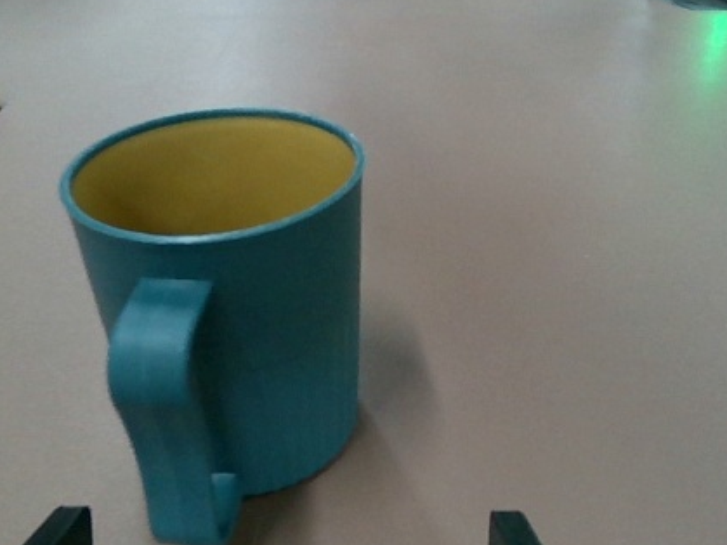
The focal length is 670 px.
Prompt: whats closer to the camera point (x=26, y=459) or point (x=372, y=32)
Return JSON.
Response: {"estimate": "point (x=26, y=459)"}

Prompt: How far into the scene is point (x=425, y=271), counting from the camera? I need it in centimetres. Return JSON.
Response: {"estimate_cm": 30.9}

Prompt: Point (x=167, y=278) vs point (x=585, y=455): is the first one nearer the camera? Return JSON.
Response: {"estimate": true}

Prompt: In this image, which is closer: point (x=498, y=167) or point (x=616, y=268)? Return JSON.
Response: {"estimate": "point (x=616, y=268)"}

